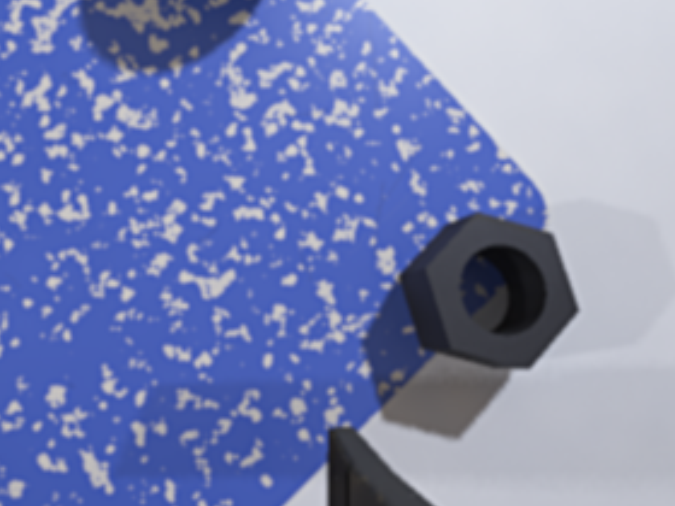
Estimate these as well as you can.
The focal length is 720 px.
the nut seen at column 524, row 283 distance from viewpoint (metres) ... 0.18
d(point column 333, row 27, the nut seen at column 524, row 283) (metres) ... 0.08
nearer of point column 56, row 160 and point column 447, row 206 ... point column 56, row 160
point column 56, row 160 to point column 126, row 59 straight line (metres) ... 0.03
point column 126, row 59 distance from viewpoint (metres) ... 0.17
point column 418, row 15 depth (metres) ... 0.20
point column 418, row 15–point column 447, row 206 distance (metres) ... 0.05
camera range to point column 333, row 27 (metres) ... 0.19
